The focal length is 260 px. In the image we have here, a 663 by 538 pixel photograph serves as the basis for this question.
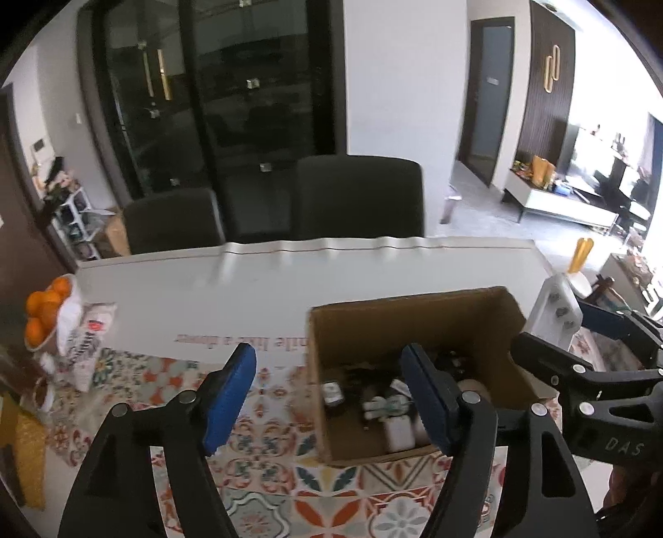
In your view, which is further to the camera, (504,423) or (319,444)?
(319,444)

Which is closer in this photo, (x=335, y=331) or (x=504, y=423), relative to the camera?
(x=504, y=423)

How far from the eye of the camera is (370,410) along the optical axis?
0.864 feet

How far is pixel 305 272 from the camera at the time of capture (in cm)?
50.0

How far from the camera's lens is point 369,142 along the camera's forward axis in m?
1.15

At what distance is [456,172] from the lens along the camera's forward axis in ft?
8.62

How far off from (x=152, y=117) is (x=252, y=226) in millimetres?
1045

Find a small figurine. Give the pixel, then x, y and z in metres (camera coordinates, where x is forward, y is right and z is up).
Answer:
(383, 408), at (0.263, 0.063, -0.146)

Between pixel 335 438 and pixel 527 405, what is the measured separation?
0.780 ft

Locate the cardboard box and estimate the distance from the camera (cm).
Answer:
(414, 306), 25.6 cm

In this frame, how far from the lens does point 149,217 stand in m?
0.58

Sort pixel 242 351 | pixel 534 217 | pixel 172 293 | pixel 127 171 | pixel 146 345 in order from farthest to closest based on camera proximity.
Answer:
1. pixel 534 217
2. pixel 127 171
3. pixel 172 293
4. pixel 146 345
5. pixel 242 351

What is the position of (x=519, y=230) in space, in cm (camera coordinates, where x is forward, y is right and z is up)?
(181.5, 173.2, 46.6)

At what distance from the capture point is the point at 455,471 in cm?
4.8

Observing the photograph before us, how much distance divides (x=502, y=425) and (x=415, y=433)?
22.8cm

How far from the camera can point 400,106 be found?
99.8 centimetres

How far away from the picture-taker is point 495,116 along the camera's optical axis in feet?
7.55

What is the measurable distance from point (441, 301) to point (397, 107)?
116.8cm

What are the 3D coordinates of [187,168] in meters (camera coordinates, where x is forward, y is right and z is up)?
(1.332, -0.904, 0.722)
